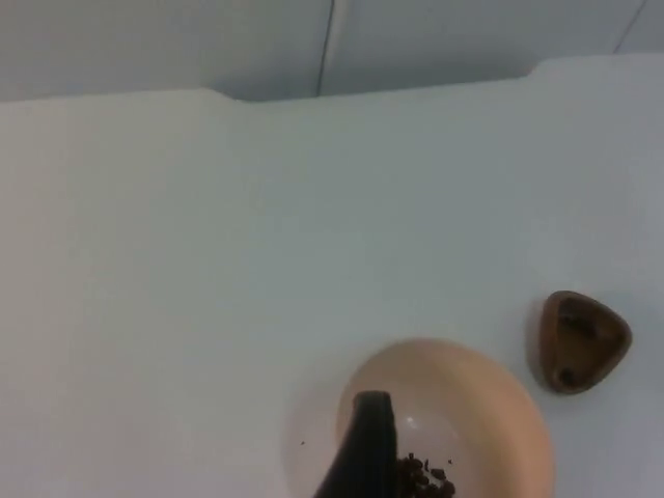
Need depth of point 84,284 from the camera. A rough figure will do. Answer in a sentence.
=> The picture puts point 84,284 at a depth of 51 centimetres.
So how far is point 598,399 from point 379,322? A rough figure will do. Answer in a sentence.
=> The distance separating point 598,399 and point 379,322 is roughly 19 centimetres.
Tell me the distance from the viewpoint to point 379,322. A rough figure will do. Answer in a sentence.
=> From where the picture was taken, point 379,322 is about 54 centimetres away.
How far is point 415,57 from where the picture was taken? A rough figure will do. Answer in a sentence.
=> From where the picture was taken, point 415,57 is about 73 centimetres away.
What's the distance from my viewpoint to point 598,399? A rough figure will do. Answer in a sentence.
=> The camera's distance to point 598,399 comes out to 53 centimetres.
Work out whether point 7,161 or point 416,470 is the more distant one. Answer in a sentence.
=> Comparing point 416,470 and point 7,161, the more distant object is point 7,161.
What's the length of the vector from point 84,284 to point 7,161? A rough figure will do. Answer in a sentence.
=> Measured in 3D, the distance from point 84,284 to point 7,161 is 15 centimetres.
